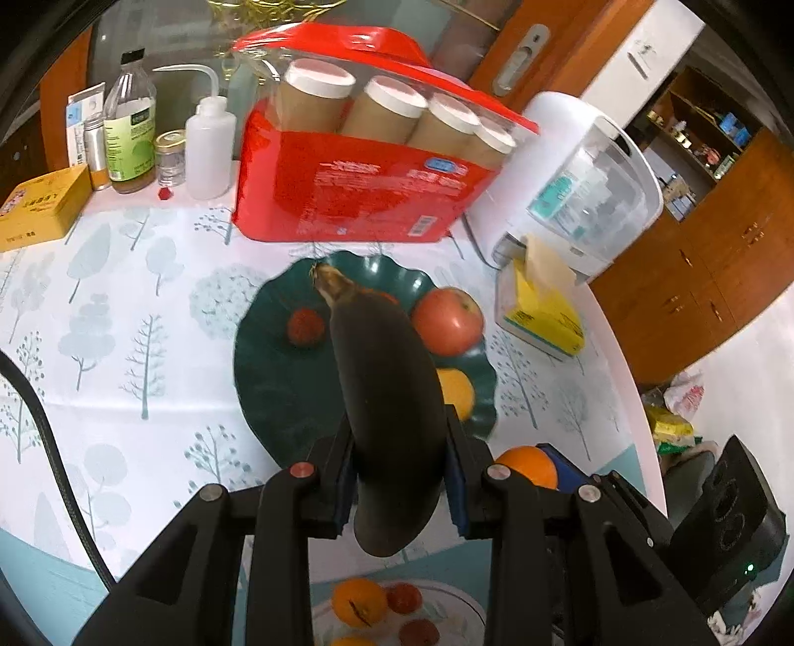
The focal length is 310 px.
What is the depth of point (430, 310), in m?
0.278
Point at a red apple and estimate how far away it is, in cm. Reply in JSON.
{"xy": [447, 319], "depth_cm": 27.2}
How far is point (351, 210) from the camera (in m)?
0.294
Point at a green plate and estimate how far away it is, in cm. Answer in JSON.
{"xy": [288, 386], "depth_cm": 23.3}
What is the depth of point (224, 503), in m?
0.062
